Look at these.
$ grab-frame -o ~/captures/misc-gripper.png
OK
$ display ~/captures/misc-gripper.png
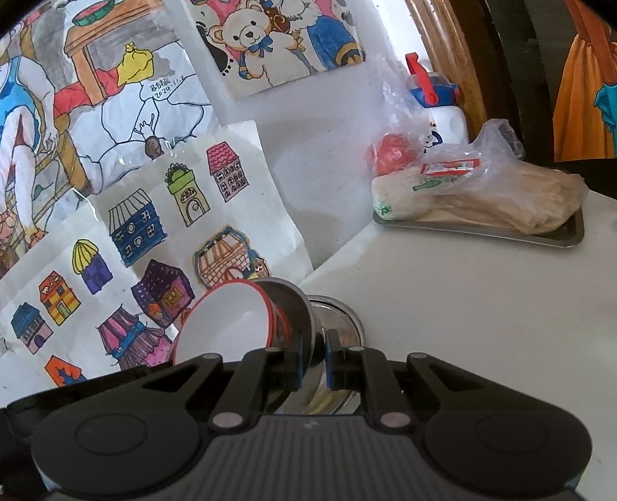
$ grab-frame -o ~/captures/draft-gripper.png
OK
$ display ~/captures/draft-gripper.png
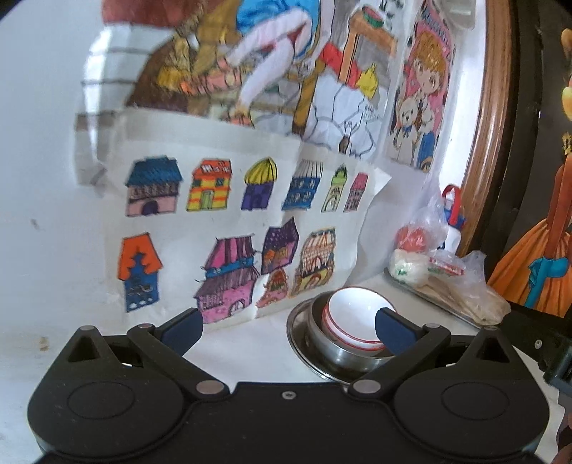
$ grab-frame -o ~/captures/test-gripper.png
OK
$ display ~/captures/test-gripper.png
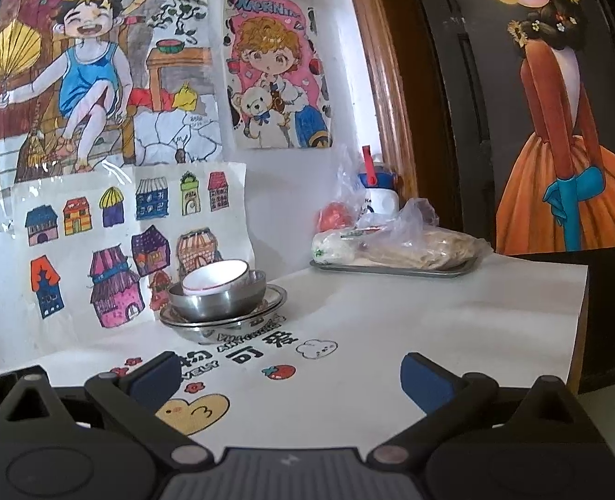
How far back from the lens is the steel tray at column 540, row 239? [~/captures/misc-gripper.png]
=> 24.5 centimeters from the camera.
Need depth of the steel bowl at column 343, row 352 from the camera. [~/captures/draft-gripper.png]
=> Around 25.4 centimeters.
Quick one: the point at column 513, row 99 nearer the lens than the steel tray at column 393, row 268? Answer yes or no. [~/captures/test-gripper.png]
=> No
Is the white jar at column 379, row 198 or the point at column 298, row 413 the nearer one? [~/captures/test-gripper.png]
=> The point at column 298, row 413 is in front.
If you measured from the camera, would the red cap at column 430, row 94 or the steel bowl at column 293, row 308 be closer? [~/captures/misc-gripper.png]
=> Looks like the steel bowl.
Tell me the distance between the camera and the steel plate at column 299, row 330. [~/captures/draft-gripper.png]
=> The camera is 30.4 centimeters from the steel plate at column 299, row 330.
